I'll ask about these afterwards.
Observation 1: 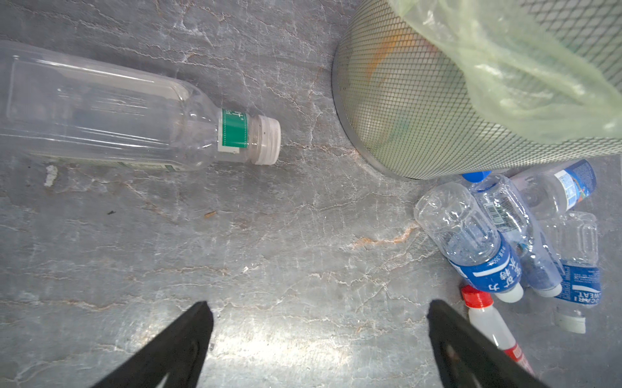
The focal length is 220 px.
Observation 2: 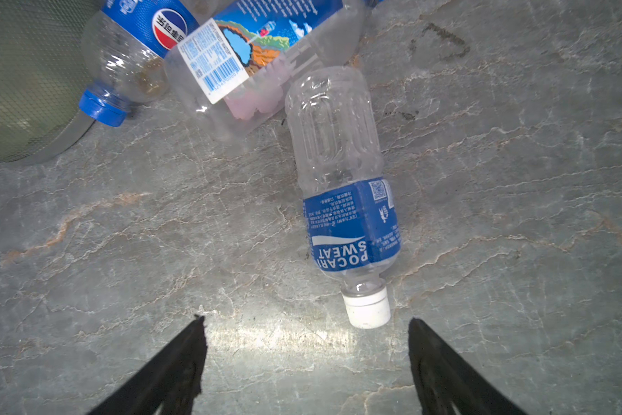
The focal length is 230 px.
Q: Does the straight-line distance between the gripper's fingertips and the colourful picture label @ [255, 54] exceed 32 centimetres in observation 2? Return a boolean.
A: false
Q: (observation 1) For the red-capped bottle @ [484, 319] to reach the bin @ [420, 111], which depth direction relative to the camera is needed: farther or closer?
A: closer
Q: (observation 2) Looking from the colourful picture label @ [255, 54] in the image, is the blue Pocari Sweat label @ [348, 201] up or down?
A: down
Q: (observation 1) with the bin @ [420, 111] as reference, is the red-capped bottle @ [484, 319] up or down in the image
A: down
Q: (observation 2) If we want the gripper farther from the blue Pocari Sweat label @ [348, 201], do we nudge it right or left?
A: left
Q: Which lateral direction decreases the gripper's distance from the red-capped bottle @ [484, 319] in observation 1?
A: right
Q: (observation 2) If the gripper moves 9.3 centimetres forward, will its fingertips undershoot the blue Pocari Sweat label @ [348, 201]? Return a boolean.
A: false
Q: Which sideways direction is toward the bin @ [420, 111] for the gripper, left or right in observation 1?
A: right
